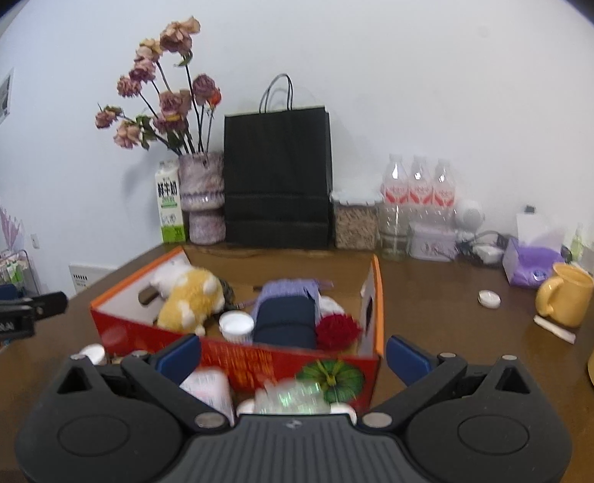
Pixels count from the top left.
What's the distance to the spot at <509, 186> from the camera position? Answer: About 60.6 centimeters
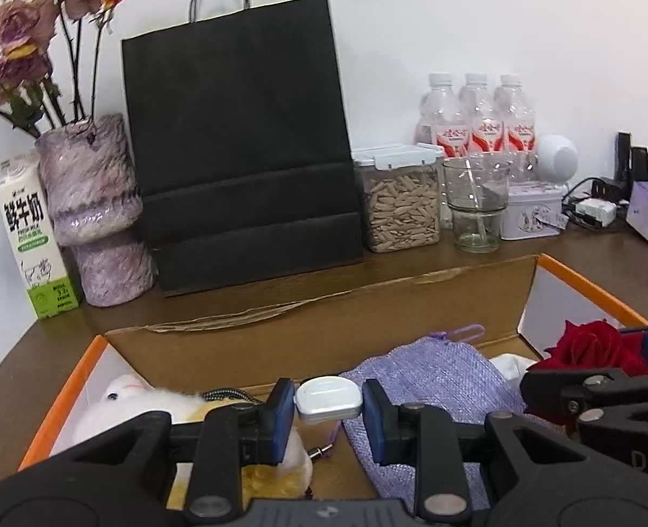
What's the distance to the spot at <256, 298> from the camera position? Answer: About 44.2 centimeters
